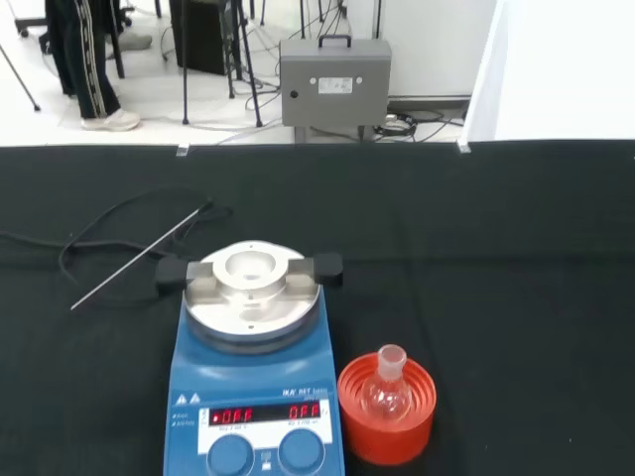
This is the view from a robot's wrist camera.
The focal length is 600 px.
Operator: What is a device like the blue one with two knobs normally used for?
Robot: Heating and stirring liquids
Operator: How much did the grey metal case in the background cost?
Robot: The photo doesn't show its price, so I can't tell.
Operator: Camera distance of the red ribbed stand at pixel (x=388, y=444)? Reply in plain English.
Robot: About 55.6 cm from the camera.
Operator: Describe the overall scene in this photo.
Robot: A blue laboratory hotplate stirrer with a metal block on top sits on a black-covered table, with a small glass flask in a red holder beside it. A thin metal probe with a dark cable lies to the left. In the background are a grey metal case, loose cables, tripod-like legs and a person's lower legs on a white floor.
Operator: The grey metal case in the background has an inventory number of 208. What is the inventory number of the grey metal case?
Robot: 208
